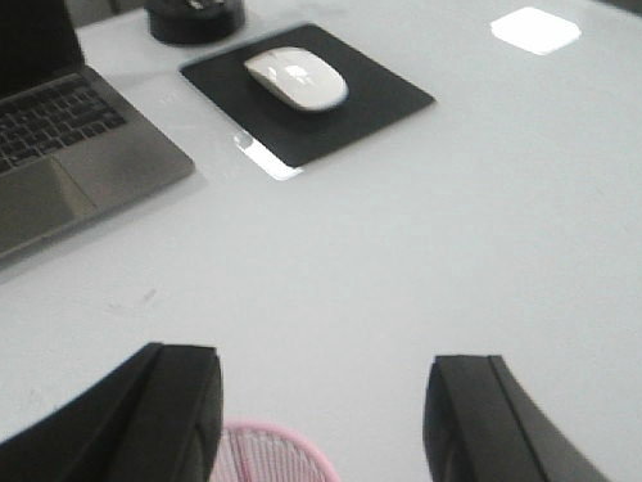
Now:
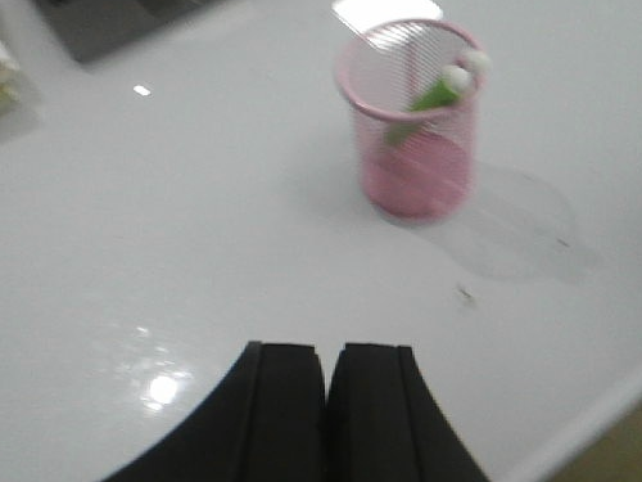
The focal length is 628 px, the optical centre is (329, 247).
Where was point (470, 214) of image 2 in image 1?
out of view
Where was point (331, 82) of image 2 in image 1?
hidden
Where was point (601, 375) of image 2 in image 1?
out of view
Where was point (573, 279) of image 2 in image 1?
out of view
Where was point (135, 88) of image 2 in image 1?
out of view
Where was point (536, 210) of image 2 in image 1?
out of view
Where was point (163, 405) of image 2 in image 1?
out of view
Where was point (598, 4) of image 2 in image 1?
[489, 294]
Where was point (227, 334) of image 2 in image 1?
out of view
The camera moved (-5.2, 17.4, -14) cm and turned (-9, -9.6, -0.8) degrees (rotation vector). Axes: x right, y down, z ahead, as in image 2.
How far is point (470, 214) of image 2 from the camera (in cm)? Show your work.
Match in image 1: out of view, so can't triangulate
Depth by eye ~ 43.2 cm
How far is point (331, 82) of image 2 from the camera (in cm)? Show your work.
Match in image 1: hidden, so can't triangulate
Depth by eye ~ 52.9 cm
